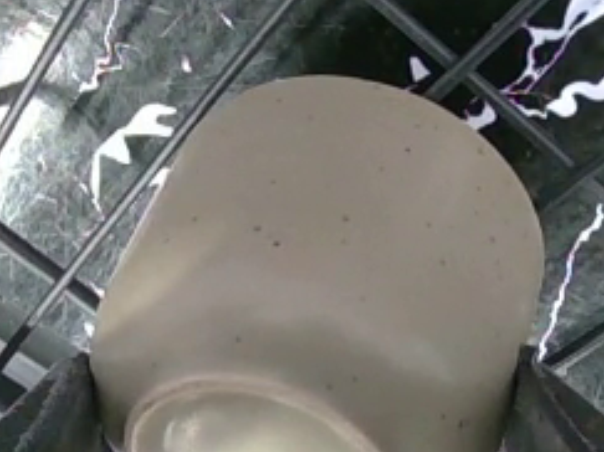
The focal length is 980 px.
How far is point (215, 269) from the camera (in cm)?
12.4
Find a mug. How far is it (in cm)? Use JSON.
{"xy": [311, 324], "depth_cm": 12.0}
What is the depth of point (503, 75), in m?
0.172
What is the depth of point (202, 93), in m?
0.193
